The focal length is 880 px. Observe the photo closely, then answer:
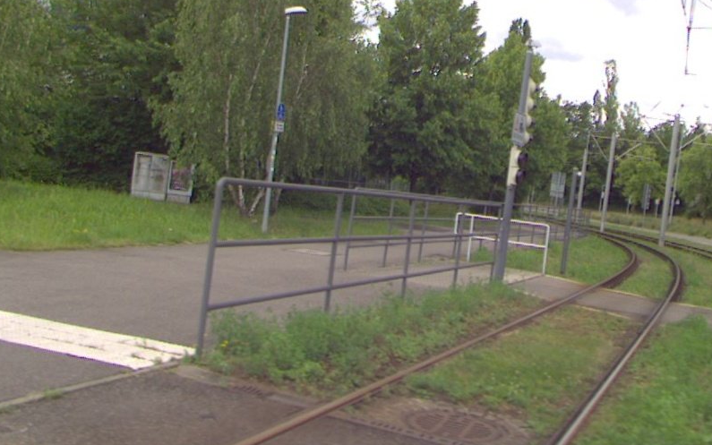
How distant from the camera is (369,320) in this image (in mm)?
9442

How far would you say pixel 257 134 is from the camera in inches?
810

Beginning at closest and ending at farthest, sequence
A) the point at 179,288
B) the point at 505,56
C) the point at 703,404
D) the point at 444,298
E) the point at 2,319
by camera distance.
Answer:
the point at 703,404 < the point at 2,319 < the point at 179,288 < the point at 444,298 < the point at 505,56

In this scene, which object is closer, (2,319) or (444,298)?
(2,319)

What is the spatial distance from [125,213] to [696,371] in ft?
40.0

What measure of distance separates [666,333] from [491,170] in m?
27.4

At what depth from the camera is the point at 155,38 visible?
28.7m

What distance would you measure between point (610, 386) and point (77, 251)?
26.5 ft

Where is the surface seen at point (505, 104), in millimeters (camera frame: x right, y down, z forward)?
(8013, -6075, 46640)

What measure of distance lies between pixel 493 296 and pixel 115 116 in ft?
69.1

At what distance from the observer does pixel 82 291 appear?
9829 millimetres

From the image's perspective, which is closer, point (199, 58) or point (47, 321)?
point (47, 321)

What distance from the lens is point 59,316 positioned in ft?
26.7

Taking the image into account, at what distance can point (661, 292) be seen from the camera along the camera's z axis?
68.6 ft

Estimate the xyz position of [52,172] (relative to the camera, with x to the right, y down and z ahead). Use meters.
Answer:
(-10.16, -1.66, 30.42)

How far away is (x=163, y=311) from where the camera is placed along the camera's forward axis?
355 inches

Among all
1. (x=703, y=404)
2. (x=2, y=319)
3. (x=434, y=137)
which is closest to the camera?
(x=703, y=404)

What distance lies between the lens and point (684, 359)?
8824 millimetres

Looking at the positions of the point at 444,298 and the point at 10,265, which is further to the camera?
the point at 444,298

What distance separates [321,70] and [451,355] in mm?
13601

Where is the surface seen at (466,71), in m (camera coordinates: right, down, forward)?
(4.90, -6.48, 38.72)

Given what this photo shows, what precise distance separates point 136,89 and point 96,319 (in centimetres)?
2184

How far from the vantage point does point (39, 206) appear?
1645cm
